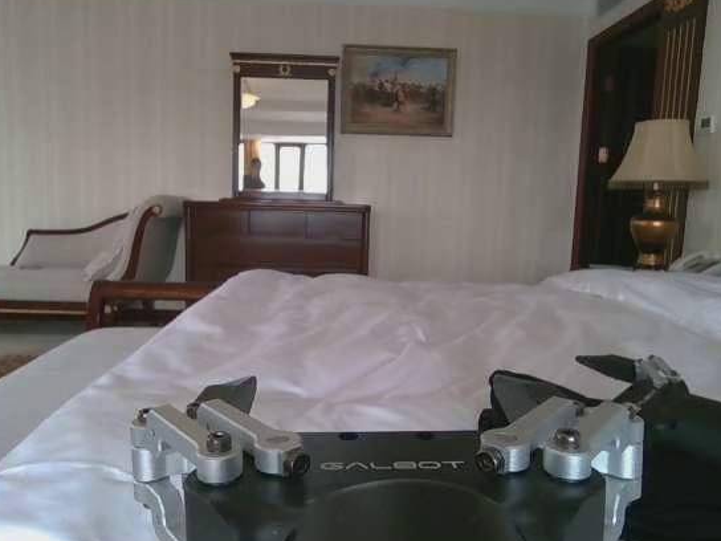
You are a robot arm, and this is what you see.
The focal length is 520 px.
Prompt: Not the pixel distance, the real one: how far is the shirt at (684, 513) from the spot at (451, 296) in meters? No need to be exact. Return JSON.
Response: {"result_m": 1.0}

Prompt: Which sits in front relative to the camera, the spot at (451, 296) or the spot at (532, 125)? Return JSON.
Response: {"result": "spot at (451, 296)"}

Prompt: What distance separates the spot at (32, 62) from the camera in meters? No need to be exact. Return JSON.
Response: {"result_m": 3.5}

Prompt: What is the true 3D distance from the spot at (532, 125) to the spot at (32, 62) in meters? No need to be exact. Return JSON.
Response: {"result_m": 3.5}

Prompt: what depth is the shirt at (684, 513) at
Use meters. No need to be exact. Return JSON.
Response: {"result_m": 0.4}

